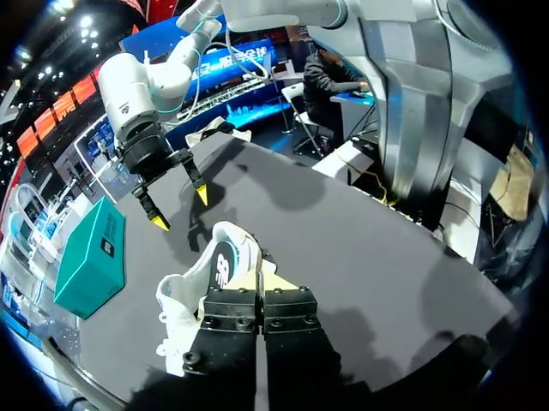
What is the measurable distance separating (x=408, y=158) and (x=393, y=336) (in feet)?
1.706

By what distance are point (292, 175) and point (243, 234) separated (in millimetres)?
278

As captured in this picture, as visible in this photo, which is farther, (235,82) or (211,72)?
(235,82)

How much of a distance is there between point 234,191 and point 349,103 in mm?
912

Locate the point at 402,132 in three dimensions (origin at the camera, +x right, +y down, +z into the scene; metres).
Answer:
(0.412, -0.222, 0.409)

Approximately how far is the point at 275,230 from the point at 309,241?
2.86 inches

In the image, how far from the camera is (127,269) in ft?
1.271

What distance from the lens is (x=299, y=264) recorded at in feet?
0.970

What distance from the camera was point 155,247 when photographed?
16.46 inches

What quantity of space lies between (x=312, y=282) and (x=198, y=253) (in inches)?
9.76

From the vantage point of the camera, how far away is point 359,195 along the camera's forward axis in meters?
0.359

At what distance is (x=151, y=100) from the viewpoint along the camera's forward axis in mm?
240

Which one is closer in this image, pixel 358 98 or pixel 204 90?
pixel 358 98

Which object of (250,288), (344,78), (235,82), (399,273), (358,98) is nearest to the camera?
(250,288)

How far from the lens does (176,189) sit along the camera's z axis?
600mm

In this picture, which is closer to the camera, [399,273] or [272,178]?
[399,273]

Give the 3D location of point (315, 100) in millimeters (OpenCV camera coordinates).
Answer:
(380, -843, 1259)

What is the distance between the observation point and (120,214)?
558mm

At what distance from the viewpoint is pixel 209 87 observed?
74.86 inches

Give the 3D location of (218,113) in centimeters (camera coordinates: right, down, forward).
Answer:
(-66.4, -122.0, 214.0)

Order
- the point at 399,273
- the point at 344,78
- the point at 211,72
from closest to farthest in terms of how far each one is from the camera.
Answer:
the point at 399,273, the point at 344,78, the point at 211,72

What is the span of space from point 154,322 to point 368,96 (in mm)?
1385

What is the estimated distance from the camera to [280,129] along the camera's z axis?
2579mm
